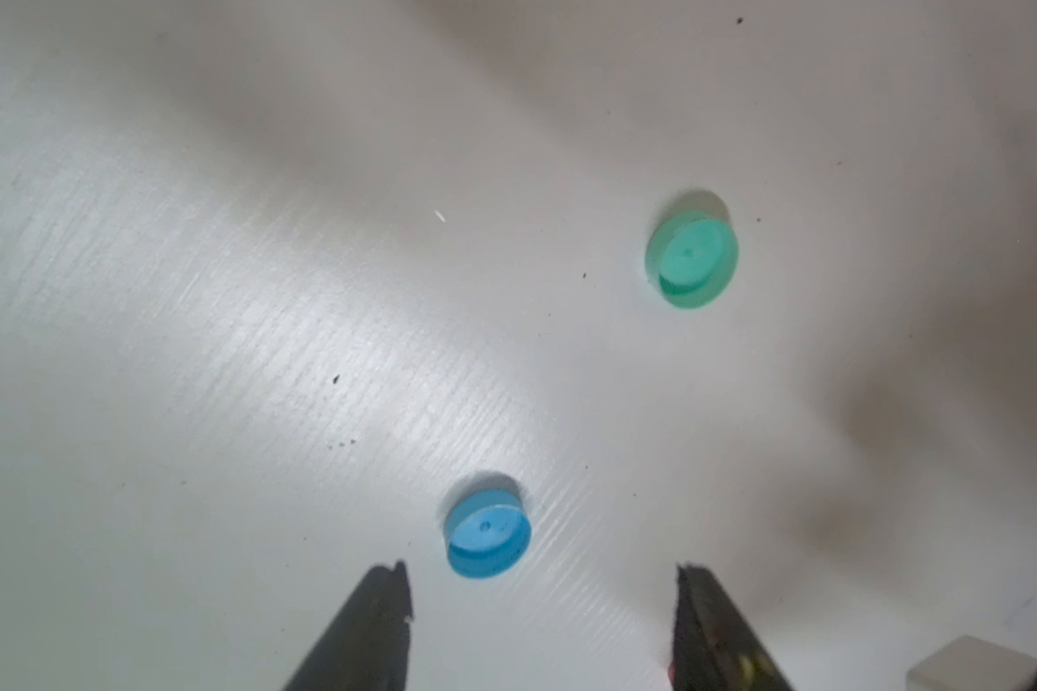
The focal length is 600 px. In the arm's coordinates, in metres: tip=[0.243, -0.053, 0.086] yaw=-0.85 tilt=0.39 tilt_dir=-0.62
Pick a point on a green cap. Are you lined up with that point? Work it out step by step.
Green cap: at (689, 249)
Going straight down, the gripper lands at: (433, 352)
Offset right in the picture: about 0.075 m
Offset up in the picture: about 0.019 m
Picture right, in the arm's axes = (cos(yaw), sin(yaw)) = (cos(-0.85), sin(-0.85)) = (0.660, -0.751)
Picture up, in the arm's axes = (-sin(yaw), cos(yaw)) = (0.751, 0.660)
Move = offset right * picture right + offset up * picture up = 0.075 * (0.660, -0.751) + 0.019 * (0.751, 0.660) = (0.064, -0.044) m
Target = tip + move = (0.243, -0.053) + (0.064, -0.044) = (0.307, -0.097) m
Length of the move = sqrt(0.064^2 + (-0.044)^2) = 0.078 m
Lined up (within 0.02 m)? 0.078 >= 0.02, so no
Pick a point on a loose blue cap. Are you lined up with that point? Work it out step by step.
Loose blue cap: at (487, 540)
Going straight down, the gripper lands at: (433, 352)
Offset right in the picture: about 0.013 m
Offset up in the picture: about -0.066 m
Picture right, in the arm's axes = (cos(yaw), sin(yaw)) = (cos(-0.85), sin(-0.85)) = (0.660, -0.751)
Picture up, in the arm's axes = (-sin(yaw), cos(yaw)) = (0.751, 0.660)
Move = offset right * picture right + offset up * picture up = 0.013 * (0.660, -0.751) + (-0.066) * (0.751, 0.660) = (-0.041, -0.053) m
Target = tip + move = (0.243, -0.053) + (-0.041, -0.053) = (0.202, -0.106) m
Length of the move = sqrt((-0.041)^2 + (-0.053)^2) = 0.067 m
Lined up (within 0.02 m)? 0.067 >= 0.02, so no
